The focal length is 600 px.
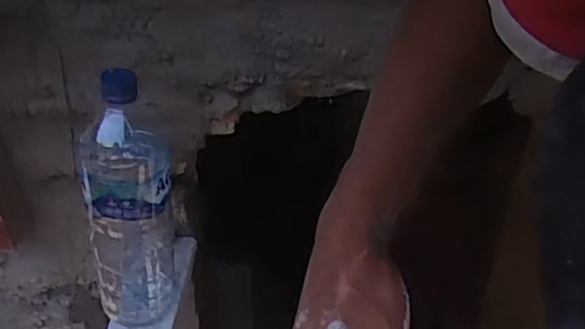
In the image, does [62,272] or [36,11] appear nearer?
[36,11]

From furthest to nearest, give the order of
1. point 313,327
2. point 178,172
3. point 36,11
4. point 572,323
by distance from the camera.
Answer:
point 178,172, point 36,11, point 313,327, point 572,323

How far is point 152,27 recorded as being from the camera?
25.64 inches

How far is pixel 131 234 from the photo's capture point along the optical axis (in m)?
0.61

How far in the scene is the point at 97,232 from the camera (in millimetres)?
619

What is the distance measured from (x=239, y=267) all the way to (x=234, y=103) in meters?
0.94

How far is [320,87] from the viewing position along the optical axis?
708 millimetres

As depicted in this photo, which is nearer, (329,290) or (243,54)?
(329,290)

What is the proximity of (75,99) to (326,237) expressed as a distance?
0.47 metres

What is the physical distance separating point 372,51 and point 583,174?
40.0 cm

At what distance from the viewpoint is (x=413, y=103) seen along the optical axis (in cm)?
41.5

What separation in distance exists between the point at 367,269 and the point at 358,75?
36.4 centimetres

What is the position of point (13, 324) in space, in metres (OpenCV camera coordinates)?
(-0.462, 0.266, 1.013)

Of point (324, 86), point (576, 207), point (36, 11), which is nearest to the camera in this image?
point (576, 207)

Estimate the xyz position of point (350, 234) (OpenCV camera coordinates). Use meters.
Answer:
(0.036, 0.043, 0.367)

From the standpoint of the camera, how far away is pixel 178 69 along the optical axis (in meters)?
0.69

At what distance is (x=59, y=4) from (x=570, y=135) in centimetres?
52.4

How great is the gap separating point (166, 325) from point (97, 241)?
0.15 m

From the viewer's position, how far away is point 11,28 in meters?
0.65

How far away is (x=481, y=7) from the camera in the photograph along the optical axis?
405 millimetres

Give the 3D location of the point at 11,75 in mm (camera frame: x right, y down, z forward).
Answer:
(-321, -101, 698)

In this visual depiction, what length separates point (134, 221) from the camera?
605mm

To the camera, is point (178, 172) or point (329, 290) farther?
point (178, 172)
